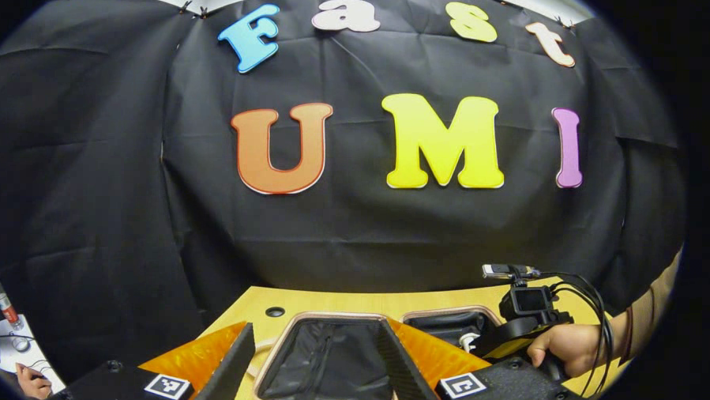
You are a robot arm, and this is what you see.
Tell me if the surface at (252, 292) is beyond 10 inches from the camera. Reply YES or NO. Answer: YES
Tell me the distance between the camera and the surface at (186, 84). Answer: About 23.6 inches from the camera.
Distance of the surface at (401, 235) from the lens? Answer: 25.1 inches.
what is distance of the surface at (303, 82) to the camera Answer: 24.3 inches from the camera.
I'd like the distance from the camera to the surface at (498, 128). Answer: About 23.5 inches.
